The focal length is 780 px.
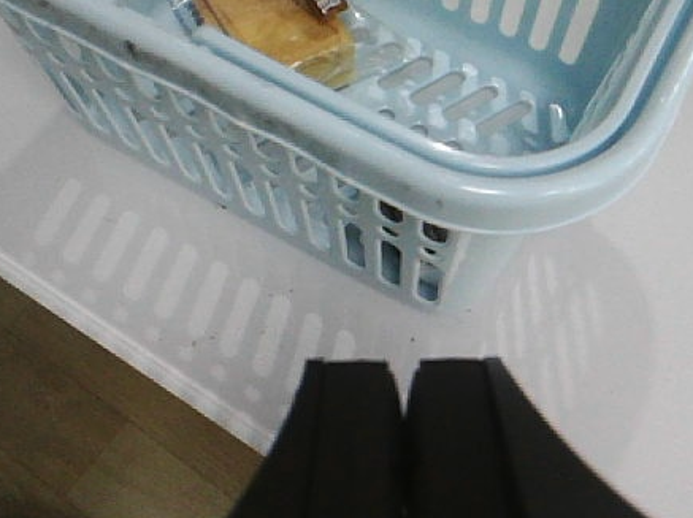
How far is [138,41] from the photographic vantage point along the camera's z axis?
24.4 centimetres

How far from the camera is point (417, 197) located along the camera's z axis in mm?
227

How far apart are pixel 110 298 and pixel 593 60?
0.933 feet

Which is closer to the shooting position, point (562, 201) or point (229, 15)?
point (562, 201)

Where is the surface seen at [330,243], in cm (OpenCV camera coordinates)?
(-0.8, -0.8, 37.3)

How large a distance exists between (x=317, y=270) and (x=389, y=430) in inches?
12.50

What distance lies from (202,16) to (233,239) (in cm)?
12.2

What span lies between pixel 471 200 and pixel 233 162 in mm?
158

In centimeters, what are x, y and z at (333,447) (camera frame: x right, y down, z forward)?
(-0.1, 2.2, 9.2)

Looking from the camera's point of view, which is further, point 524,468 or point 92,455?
point 92,455

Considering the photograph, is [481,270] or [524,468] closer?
[524,468]

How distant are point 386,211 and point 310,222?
2.65 inches

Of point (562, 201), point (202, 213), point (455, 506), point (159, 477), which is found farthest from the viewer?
point (159, 477)

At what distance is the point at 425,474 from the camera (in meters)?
0.089

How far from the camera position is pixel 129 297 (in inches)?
16.06

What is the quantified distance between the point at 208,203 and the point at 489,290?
15.9 cm

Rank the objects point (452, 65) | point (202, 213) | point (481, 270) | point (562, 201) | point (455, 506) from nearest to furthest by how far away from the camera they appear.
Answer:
point (455, 506) → point (562, 201) → point (481, 270) → point (202, 213) → point (452, 65)

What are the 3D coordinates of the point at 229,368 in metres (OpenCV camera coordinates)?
(-0.057, 0.053, 0.392)

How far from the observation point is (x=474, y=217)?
226 mm

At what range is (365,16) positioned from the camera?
1.567 feet

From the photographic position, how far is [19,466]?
1166 mm

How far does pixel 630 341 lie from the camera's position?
1.294 ft

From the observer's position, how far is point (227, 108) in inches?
9.81
